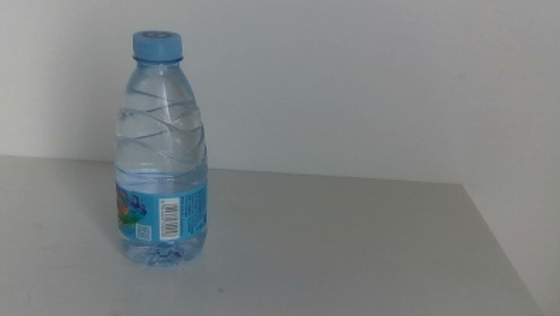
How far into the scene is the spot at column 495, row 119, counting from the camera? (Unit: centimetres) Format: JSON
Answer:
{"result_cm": 64.9}
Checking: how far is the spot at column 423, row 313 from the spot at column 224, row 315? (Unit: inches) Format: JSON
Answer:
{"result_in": 5.6}
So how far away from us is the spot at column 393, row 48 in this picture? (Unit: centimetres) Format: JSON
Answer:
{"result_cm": 62.2}
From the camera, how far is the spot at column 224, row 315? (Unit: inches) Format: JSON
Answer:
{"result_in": 17.1}
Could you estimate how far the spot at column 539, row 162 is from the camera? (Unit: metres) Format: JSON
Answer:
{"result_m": 0.665}
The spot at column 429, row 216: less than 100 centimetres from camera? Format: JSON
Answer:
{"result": true}
